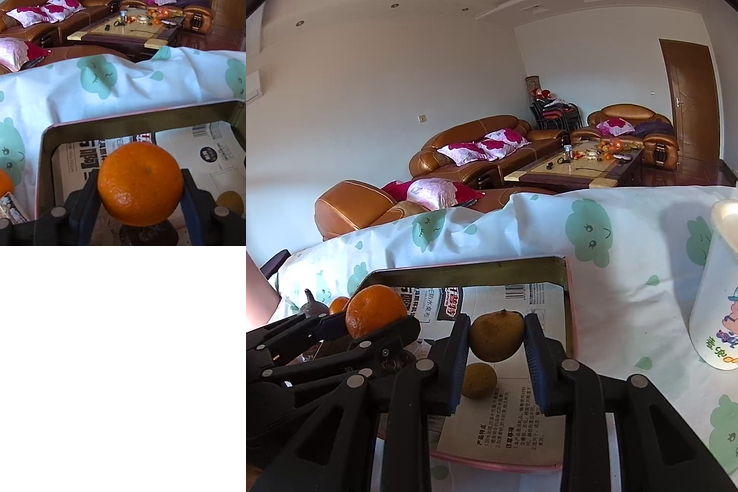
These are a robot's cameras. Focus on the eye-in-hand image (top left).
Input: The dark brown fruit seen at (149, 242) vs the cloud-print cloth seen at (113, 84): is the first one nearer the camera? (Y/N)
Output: Y
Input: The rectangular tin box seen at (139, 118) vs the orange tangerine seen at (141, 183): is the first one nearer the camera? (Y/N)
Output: N
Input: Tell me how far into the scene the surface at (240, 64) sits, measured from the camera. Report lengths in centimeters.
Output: approx. 21.4 cm
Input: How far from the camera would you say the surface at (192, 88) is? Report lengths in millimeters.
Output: approx. 200 mm
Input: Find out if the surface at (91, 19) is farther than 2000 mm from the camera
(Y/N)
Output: Y
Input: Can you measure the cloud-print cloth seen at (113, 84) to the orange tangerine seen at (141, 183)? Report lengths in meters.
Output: approx. 0.122 m
